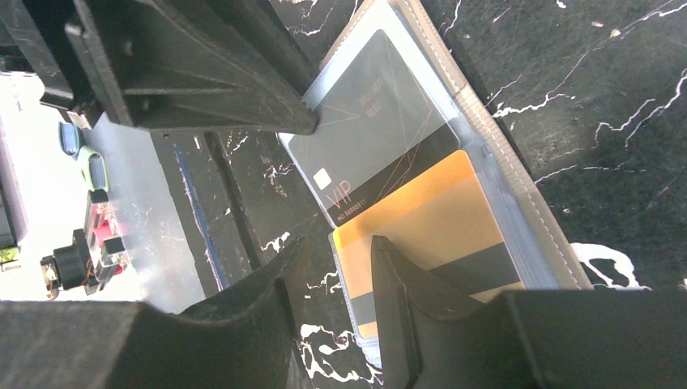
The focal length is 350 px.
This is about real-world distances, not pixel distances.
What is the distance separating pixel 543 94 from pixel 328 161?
3.80 inches

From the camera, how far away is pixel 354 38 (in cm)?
15.1

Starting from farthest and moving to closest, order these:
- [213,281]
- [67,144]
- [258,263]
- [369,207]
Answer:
[67,144]
[213,281]
[258,263]
[369,207]

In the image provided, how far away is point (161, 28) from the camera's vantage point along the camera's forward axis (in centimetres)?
12.6

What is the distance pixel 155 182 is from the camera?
1.432 feet

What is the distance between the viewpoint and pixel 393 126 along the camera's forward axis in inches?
5.65

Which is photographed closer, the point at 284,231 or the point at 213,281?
the point at 284,231

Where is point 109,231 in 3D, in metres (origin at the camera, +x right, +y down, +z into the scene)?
(-0.509, 0.072, 0.756)

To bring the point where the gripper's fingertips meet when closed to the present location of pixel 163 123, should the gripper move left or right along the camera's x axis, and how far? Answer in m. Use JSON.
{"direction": "left", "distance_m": 0.072}

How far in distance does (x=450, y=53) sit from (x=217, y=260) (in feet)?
0.95

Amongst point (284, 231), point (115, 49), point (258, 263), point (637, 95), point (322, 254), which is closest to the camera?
point (637, 95)

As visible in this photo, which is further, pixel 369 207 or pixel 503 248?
pixel 369 207

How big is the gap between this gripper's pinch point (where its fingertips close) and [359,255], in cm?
2.4

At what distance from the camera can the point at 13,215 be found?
172.1cm

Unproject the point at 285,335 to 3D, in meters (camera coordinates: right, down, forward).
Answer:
(-0.017, 0.039, 0.099)

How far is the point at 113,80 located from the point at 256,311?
111 mm

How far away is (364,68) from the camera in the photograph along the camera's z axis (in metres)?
0.15

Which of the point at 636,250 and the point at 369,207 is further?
the point at 369,207

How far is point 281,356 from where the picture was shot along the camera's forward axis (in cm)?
9.3

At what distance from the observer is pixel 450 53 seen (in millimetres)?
132

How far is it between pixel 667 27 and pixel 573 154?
1.48 inches

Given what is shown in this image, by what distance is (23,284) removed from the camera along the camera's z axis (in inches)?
34.77

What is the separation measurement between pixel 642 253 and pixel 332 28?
154 millimetres

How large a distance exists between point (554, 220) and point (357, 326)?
0.328 feet

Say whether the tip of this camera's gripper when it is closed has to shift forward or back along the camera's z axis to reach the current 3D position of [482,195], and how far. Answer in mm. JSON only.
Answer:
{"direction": "back", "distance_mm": 32}

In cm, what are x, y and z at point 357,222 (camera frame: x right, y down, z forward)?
(0.6, 1.1, 16.7)

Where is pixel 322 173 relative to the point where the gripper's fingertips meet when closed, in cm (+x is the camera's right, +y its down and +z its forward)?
(-0.3, -3.0, 3.1)
